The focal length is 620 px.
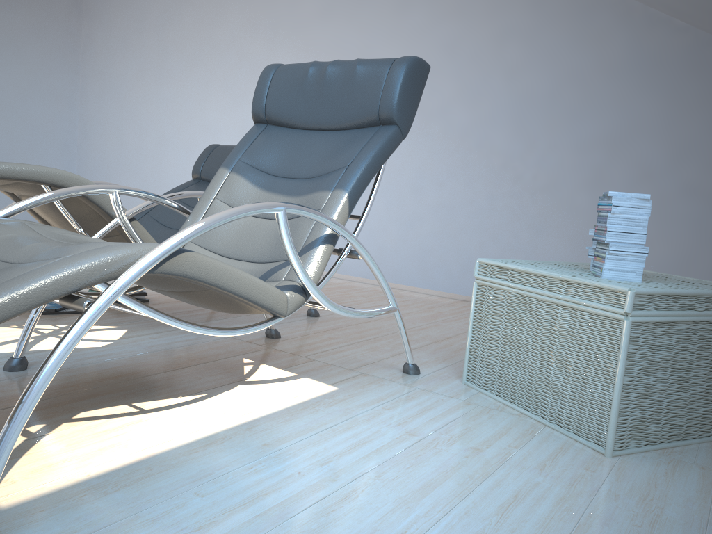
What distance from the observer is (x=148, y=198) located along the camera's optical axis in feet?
7.43

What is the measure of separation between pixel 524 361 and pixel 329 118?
1.18 meters

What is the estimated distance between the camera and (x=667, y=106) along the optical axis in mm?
3916

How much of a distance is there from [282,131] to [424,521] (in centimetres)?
169

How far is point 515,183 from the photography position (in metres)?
4.47

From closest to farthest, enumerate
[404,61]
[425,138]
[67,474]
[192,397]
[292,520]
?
[292,520]
[67,474]
[192,397]
[404,61]
[425,138]

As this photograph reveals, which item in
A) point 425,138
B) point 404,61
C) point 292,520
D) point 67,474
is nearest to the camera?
point 292,520

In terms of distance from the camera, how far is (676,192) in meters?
3.90

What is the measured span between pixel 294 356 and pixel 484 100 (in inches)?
110

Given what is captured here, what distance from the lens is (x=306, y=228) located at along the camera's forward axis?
2081 millimetres

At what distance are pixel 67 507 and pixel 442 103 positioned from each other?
13.4 ft

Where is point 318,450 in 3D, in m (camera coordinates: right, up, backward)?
(-0.10, -0.51, -1.70)

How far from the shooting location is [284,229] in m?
1.75

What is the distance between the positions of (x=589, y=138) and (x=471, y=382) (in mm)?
2456

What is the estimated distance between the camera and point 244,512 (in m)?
1.34

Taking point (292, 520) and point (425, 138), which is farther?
point (425, 138)

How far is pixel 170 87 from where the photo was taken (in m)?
6.44

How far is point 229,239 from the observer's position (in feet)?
7.39

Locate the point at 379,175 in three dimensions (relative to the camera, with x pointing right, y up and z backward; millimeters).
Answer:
(85, 335, -2259)

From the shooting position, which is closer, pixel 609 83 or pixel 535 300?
pixel 535 300

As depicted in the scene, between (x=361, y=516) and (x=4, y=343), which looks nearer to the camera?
(x=361, y=516)

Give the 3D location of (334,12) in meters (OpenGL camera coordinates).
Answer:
(-0.18, 2.18, -5.28)

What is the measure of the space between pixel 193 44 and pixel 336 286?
314 centimetres
